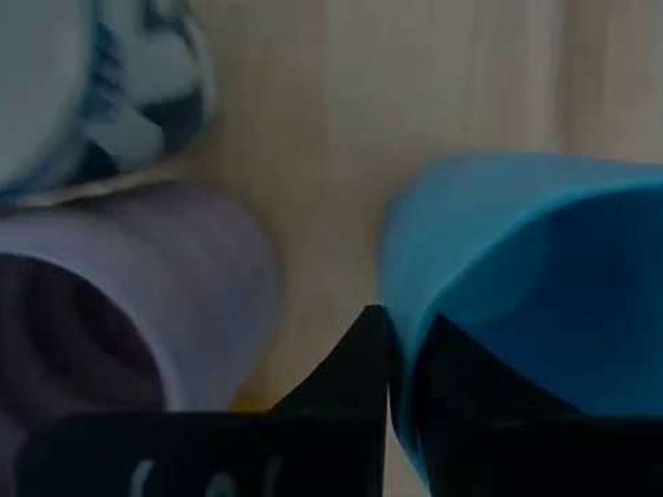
Find which of the point at (62,377) and the point at (311,138) lies farther from the camera.
the point at (311,138)
At what distance from the camera does the point at (589,211) appear (centimeters)?
14.3 cm
Say whether the point at (272,222) sits closer to the lens than the point at (209,198) does. (Y/N)
N
Quick one: the point at (508,354) or the point at (82,72), which is farther out from the camera?
the point at (508,354)
